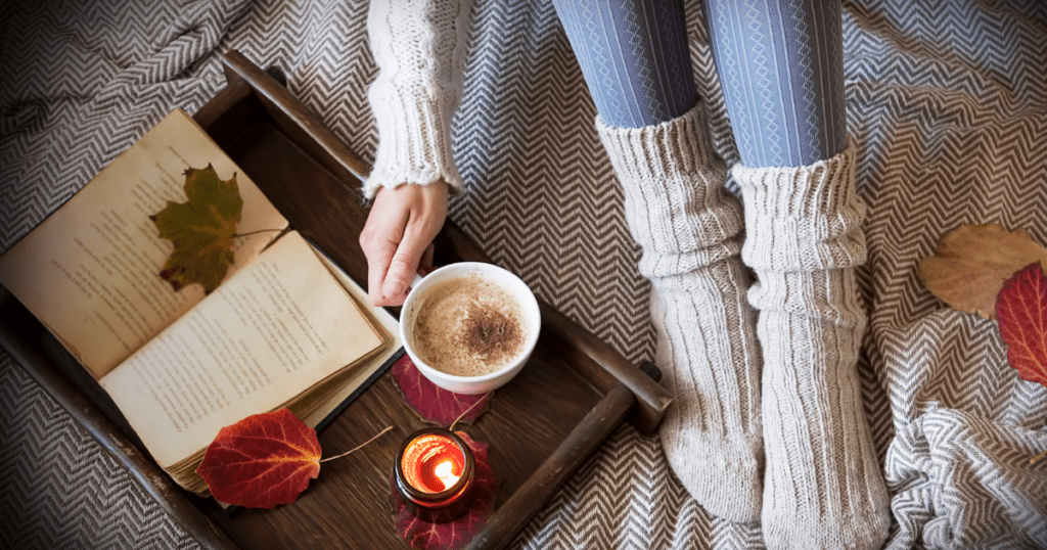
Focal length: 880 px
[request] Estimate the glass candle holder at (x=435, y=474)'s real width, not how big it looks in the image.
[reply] 65 millimeters
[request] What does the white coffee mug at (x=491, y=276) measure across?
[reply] 100 millimeters
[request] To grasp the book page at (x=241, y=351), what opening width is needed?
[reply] 95 millimeters
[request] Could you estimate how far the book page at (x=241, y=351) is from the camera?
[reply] 645 millimeters
